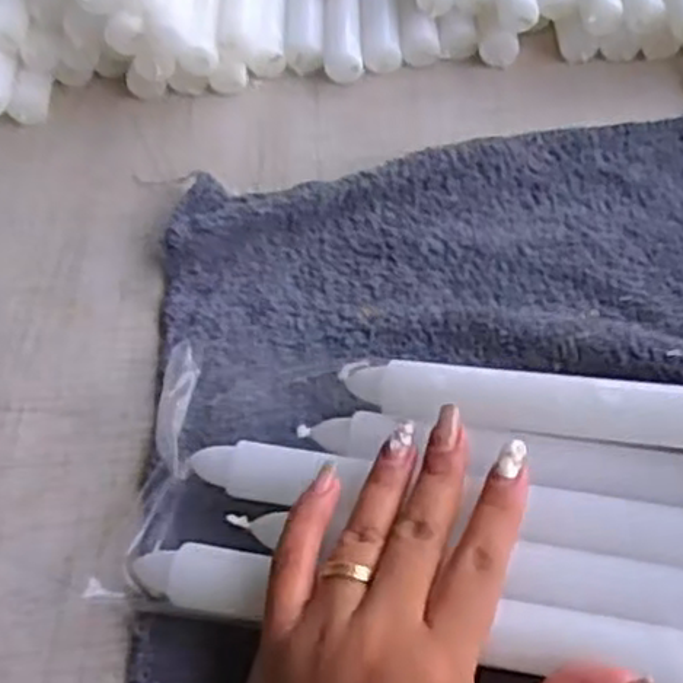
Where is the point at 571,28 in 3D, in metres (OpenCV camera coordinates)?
(0.128, -0.174, 0.524)

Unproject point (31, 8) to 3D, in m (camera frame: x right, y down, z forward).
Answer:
(-0.173, -0.187, 0.548)

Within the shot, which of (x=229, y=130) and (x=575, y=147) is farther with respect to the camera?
(x=229, y=130)

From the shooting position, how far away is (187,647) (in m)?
0.355

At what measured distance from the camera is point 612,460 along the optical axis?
348 millimetres

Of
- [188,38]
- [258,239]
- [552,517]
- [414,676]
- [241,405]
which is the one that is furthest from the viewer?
[188,38]

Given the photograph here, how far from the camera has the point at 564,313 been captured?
1.365ft

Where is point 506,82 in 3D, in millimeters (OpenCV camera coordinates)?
(92, -145, 534)

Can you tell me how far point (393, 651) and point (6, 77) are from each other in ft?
1.292

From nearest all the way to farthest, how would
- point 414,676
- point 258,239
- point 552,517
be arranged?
point 414,676 < point 552,517 < point 258,239

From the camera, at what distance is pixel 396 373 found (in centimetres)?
37.9

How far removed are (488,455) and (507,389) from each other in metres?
0.028

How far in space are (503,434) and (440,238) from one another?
0.134 metres

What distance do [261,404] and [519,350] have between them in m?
0.111

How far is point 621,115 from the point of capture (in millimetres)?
500

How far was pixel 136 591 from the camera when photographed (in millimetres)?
371

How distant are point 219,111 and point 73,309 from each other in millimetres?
152

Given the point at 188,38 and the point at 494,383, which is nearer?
the point at 494,383

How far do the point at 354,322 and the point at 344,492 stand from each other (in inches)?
4.22

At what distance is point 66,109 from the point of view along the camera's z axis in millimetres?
573

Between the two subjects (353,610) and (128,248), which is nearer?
(353,610)

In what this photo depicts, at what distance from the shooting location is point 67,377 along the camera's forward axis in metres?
0.452

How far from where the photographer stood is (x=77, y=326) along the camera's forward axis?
1.541 feet
